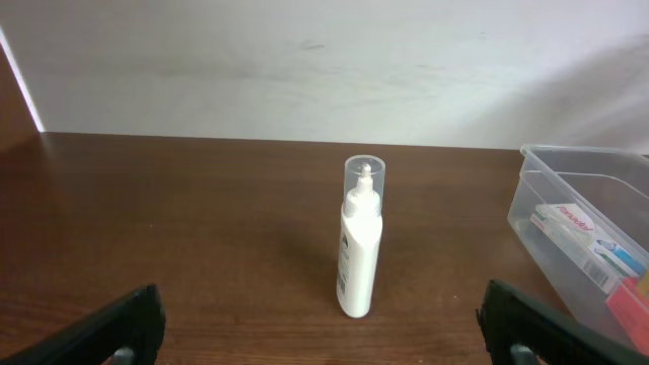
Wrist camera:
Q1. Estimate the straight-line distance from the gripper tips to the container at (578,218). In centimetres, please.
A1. 29.4 centimeters

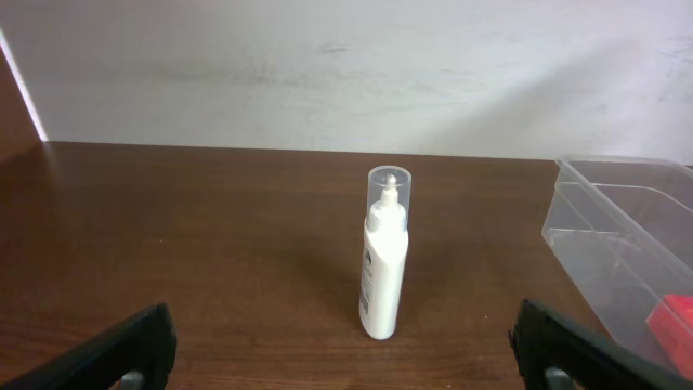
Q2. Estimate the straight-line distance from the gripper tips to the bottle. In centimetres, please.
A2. 15.2 centimeters

